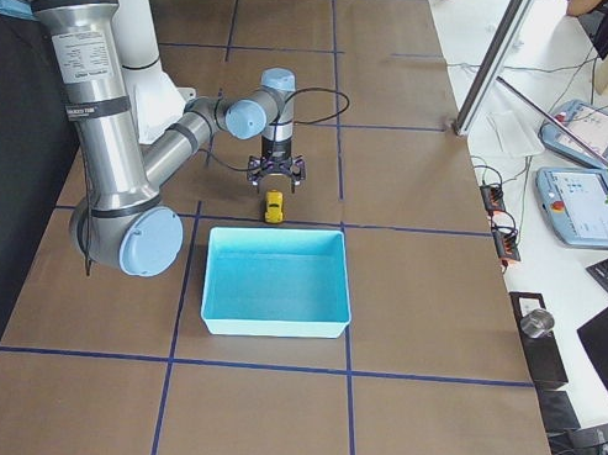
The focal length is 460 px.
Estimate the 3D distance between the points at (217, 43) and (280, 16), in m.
0.323
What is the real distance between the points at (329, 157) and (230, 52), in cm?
62.8
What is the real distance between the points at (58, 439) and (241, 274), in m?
0.530
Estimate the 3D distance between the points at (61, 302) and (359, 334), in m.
0.720
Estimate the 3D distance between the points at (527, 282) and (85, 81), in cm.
121.6
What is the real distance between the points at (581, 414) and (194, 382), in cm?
88.8
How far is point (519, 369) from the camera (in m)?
1.013
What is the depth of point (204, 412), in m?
0.960
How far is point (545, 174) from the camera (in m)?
1.443
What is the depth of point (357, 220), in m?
1.252
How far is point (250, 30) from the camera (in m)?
1.780
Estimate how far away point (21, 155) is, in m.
1.252
